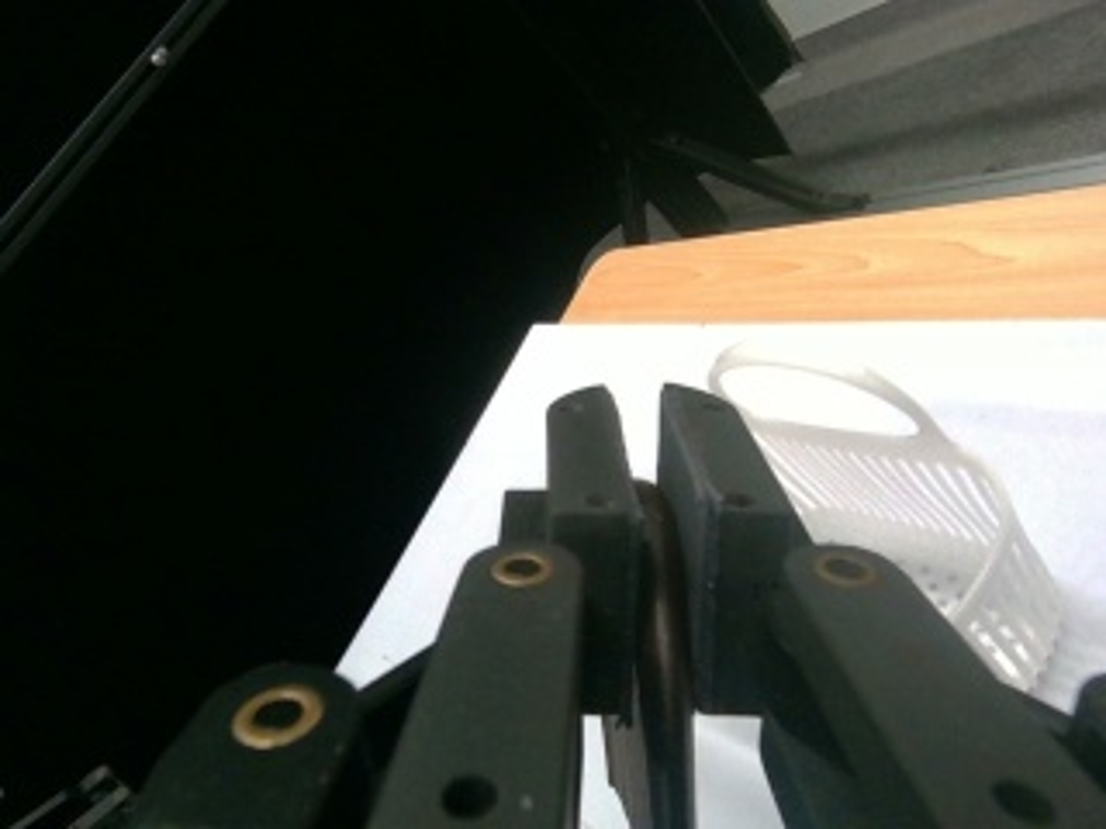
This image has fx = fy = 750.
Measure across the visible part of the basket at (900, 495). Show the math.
Physical size ≈ 14.5 cm
Edge pixels: (732, 349), (1051, 640)
Apparent size = sqrt((1051 - 732)^2 + (640 - 349)^2) = 432 px
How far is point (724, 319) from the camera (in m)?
0.529
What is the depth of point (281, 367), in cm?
118.9
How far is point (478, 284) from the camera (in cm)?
141.4
